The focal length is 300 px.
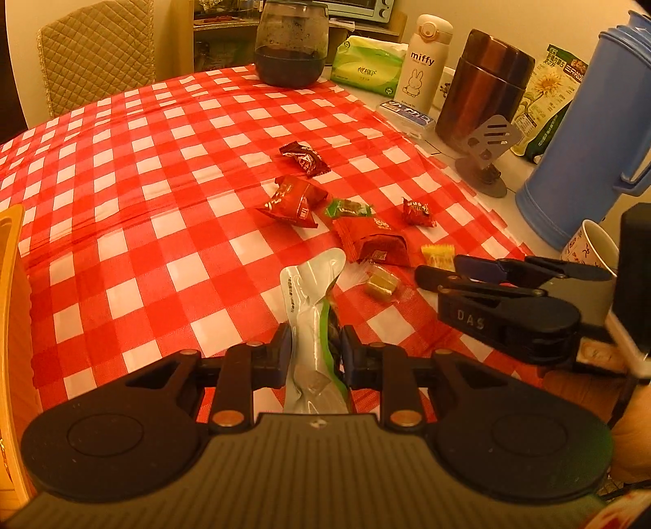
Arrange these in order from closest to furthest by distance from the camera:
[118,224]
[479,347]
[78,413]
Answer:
1. [78,413]
2. [479,347]
3. [118,224]

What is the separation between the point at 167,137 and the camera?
328 mm

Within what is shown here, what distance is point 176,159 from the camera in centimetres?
30.1

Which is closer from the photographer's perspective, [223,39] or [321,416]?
[321,416]

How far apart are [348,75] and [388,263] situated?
0.438m

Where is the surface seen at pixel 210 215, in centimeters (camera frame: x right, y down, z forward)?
(-9.3, -3.6, 25.5)

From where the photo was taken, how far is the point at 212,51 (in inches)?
40.78

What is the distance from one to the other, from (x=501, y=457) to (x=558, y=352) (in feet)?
0.325

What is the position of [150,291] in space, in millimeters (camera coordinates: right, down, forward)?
(-123, 26, 201)

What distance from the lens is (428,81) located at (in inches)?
16.29

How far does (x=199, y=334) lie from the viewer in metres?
0.188

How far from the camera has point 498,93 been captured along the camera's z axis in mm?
333

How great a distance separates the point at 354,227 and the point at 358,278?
4.2cm

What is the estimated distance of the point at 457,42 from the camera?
0.846 metres

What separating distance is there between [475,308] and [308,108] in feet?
1.267

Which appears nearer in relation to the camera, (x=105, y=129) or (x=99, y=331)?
(x=99, y=331)

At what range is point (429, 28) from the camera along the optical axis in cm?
34.3

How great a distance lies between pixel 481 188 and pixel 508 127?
95 millimetres

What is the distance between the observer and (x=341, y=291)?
0.229m

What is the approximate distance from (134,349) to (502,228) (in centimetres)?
38.2

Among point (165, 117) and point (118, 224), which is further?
point (165, 117)

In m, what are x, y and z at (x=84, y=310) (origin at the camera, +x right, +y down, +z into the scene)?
(-0.178, 0.041, 0.179)

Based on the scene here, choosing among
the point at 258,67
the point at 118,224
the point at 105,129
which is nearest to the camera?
the point at 118,224
